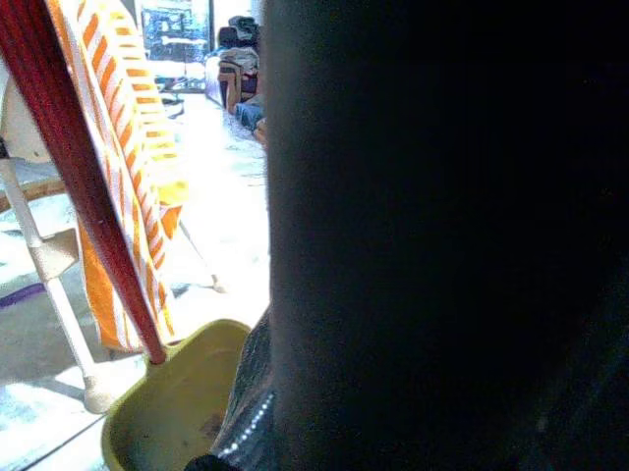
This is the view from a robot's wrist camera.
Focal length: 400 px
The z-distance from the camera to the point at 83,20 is 828 millimetres.
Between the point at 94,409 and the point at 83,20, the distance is 869 millimetres.
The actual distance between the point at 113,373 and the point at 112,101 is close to 688 millimetres.
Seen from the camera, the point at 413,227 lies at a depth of 51 millimetres.
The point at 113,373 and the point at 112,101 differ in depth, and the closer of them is the point at 112,101.
